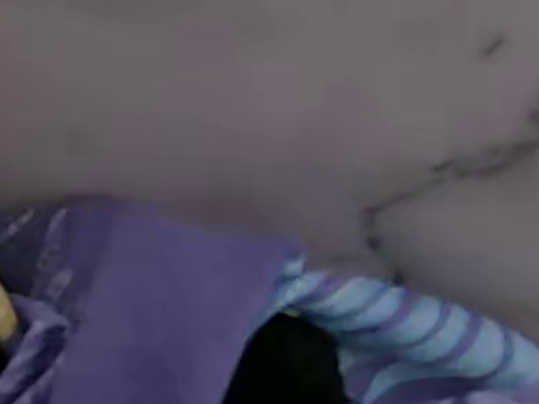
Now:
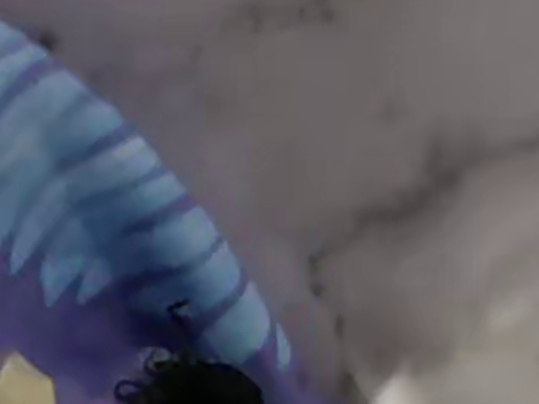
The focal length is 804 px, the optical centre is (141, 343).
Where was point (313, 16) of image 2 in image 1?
out of view
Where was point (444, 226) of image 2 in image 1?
out of view
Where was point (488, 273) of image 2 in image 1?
out of view
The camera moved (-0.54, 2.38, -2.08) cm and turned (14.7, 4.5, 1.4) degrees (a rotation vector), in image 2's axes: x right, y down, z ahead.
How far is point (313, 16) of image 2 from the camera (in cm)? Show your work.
Same point in image 1: out of view, so can't triangulate
Depth: about 10.7 cm
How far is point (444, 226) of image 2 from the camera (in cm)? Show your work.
Same point in image 1: out of view, so can't triangulate
Depth: about 12.3 cm
